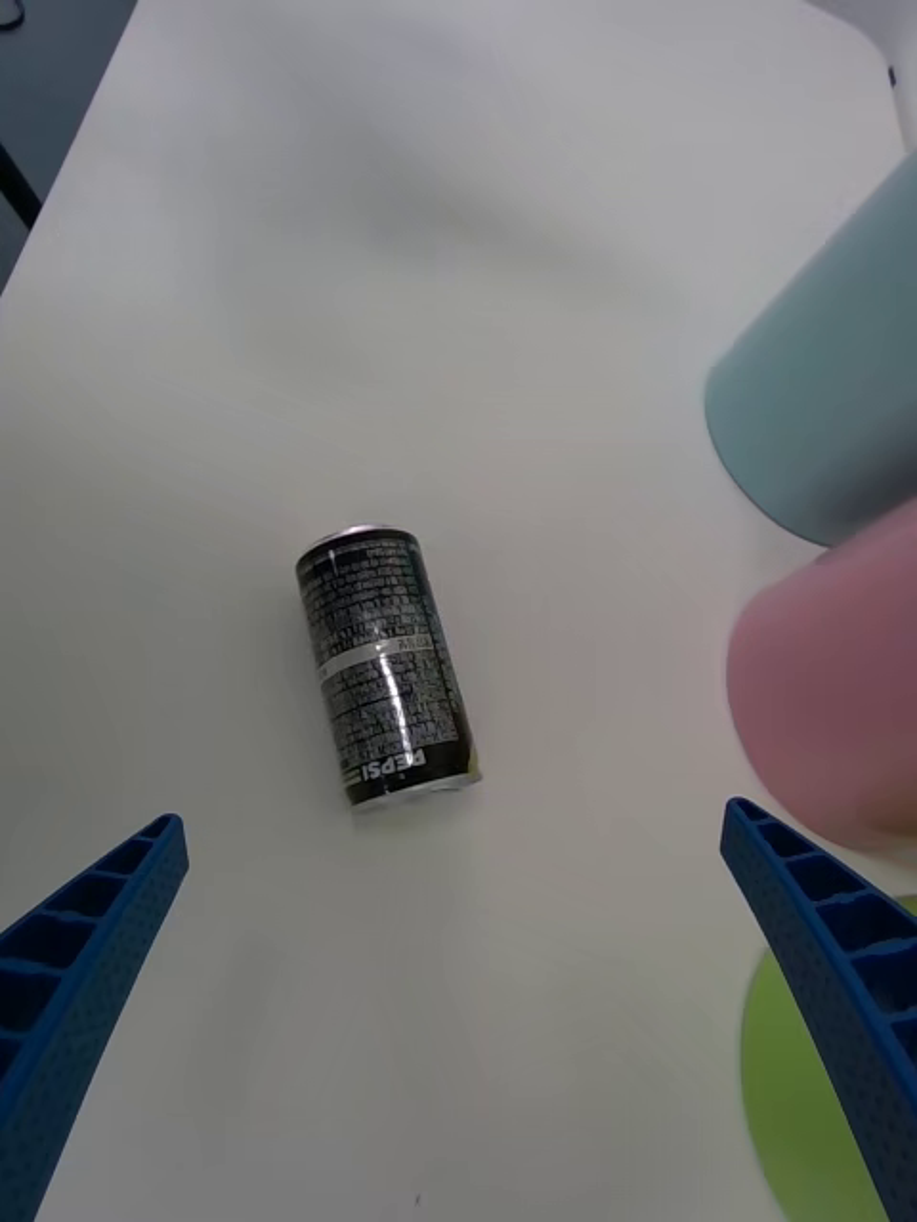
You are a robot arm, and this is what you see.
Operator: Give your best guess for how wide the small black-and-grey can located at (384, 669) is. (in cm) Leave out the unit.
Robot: 5.0
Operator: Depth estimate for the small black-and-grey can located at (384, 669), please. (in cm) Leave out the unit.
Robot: 27.2
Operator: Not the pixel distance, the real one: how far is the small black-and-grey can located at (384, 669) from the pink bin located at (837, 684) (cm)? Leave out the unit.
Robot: 19.3
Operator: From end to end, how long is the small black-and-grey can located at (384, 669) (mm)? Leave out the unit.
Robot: 101
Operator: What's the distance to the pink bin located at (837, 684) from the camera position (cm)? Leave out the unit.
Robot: 31.7
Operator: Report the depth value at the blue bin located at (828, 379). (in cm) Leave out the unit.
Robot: 36.9
